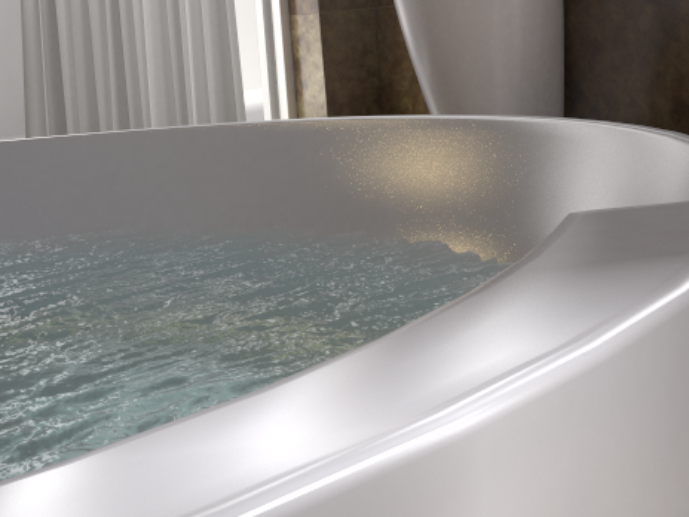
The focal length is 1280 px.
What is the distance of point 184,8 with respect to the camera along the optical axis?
127 inches

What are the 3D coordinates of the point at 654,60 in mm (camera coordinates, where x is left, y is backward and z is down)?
(-710, -2925, -434)

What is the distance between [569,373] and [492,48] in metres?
2.47

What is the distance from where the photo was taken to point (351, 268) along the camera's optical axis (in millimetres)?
1387

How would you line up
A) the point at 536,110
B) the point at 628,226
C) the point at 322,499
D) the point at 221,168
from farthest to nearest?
the point at 536,110
the point at 221,168
the point at 628,226
the point at 322,499

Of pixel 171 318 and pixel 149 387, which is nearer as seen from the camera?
pixel 149 387

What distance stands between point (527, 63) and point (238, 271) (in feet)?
5.42

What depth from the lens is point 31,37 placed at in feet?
9.72

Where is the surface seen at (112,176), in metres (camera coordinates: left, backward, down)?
(0.32, -1.83, -0.11)

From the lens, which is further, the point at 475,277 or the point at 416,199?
the point at 416,199

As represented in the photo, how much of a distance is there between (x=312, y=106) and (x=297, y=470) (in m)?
3.26

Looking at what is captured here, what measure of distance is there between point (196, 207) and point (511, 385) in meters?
1.32

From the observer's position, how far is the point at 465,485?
43 cm

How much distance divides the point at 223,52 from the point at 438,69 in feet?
2.04

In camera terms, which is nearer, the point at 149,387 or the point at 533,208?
the point at 149,387

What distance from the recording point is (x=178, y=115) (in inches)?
127

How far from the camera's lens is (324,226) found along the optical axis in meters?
1.62

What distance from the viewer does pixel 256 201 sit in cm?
170

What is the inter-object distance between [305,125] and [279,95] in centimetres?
200

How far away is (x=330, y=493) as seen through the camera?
40 centimetres

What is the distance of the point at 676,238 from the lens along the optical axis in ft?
2.22

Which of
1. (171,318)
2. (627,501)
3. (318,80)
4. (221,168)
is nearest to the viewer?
(627,501)

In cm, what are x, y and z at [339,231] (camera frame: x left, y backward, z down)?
(1, -160, -3)
